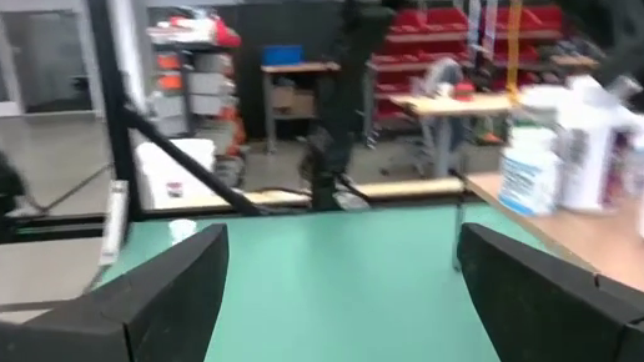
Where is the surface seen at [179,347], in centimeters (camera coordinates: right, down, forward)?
(-2.7, 3.1, 7.5)

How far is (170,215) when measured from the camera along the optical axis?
765mm

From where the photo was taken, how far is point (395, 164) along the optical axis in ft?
12.851

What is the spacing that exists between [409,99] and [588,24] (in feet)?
8.773

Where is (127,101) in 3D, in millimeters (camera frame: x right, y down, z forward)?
(-332, -135, 667)

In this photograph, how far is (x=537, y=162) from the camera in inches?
15.94

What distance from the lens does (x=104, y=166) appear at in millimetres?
3586

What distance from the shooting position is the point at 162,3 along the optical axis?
4.569m

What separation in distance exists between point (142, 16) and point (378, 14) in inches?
192.92

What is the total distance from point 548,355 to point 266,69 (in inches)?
153.25

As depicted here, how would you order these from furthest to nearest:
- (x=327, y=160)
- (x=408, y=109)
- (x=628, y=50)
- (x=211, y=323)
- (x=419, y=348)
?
1. (x=408, y=109)
2. (x=327, y=160)
3. (x=419, y=348)
4. (x=628, y=50)
5. (x=211, y=323)

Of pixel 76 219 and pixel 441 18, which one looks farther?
pixel 441 18

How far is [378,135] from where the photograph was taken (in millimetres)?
4209

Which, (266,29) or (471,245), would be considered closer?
(471,245)

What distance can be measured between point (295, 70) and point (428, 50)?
1450mm

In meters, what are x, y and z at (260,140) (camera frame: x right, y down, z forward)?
(-0.650, -0.424, 4.168)

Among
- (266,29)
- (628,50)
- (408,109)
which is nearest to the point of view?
(628,50)

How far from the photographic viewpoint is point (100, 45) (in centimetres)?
62.6

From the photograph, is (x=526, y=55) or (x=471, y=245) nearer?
(x=471, y=245)

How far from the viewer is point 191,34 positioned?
251.5 cm

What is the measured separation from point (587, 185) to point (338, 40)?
1.222 ft

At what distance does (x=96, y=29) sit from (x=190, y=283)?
27.06 inches

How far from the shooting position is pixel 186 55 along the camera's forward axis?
2573mm
